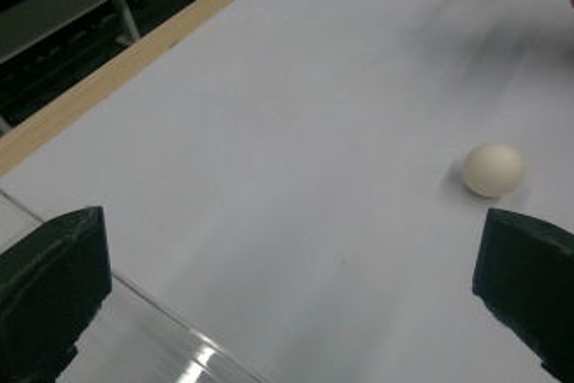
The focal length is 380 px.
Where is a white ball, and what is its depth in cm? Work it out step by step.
Position in the image: (493, 163)
Opposite edges: (494, 144), (494, 195)
Apparent span = 195 − 144 = 51 px
True span ≈ 3.7 cm
Depth = focal length × true span ÷ apparent span = 380 × 3.7 ÷ 51 = 27.6 cm
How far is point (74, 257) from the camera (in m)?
0.071
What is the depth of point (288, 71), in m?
0.433
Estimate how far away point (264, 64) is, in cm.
44.8
